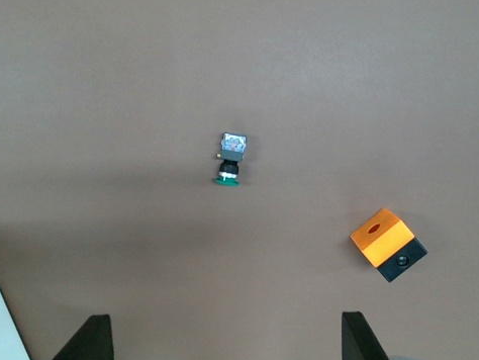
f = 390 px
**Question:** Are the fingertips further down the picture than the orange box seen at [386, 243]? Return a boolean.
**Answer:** True.

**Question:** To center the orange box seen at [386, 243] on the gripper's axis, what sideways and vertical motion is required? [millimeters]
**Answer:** 203mm right; 78mm down.

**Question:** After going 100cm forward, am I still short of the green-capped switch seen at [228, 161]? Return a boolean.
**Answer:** False

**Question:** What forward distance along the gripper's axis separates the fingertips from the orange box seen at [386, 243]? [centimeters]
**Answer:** Around 38.0cm.

